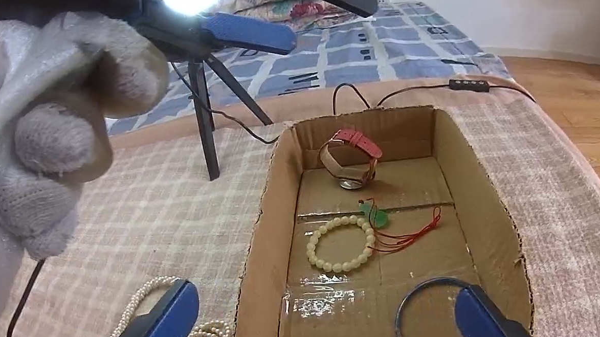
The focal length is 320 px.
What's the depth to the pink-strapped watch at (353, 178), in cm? 31.5 cm.
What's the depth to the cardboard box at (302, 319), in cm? 22.1 cm.
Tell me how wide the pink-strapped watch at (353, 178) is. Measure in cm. Around 5.7 cm, I'd say.
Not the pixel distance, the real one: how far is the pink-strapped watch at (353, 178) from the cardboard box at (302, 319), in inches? About 5.9 in, straight-line.
